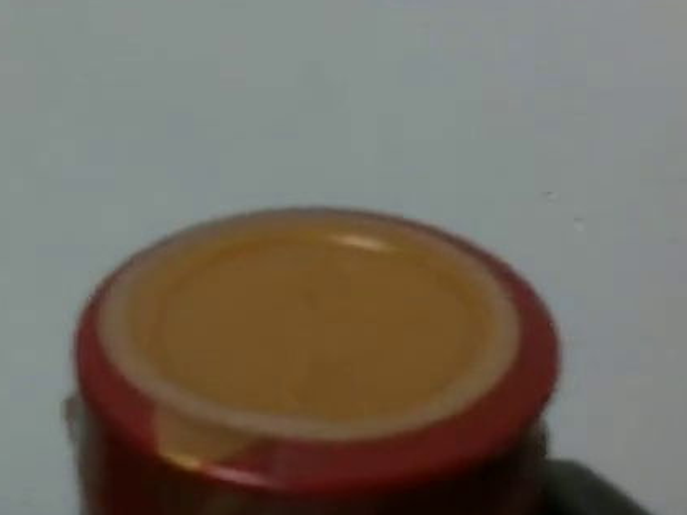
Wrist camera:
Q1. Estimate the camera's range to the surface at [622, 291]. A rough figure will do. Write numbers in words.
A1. thirty-six centimetres

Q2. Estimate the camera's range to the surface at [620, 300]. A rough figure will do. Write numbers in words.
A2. thirty-six centimetres

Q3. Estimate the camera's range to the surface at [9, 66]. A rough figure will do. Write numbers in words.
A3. thirty-five centimetres

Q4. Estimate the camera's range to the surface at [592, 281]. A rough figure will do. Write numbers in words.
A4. thirty-six centimetres

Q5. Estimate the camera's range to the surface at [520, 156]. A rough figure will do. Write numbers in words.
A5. thirty-four centimetres

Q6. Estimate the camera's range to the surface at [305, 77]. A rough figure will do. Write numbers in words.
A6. thirty-four centimetres

